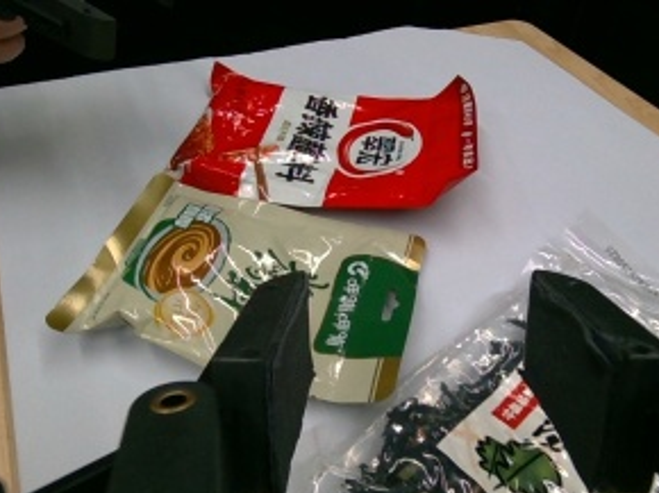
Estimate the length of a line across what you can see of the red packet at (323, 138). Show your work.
Actual size: about 20.0 cm
Edge pixels: (191, 130), (475, 148)
Size in pixels = sqrt((475 - 191)^2 + (148 - 130)^2) = 285 px
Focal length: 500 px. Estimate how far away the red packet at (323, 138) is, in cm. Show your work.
Depth = focal length * actual size / size in pixels = 500 * 20.0 / 285 = 35.1 cm
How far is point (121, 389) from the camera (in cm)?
24.3
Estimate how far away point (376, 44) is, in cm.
50.2
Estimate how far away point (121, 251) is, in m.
0.281
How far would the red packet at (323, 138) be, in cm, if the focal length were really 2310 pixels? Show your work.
Depth = focal length * actual size / size in pixels = 2310 * 20.0 / 285 = 162.1 cm
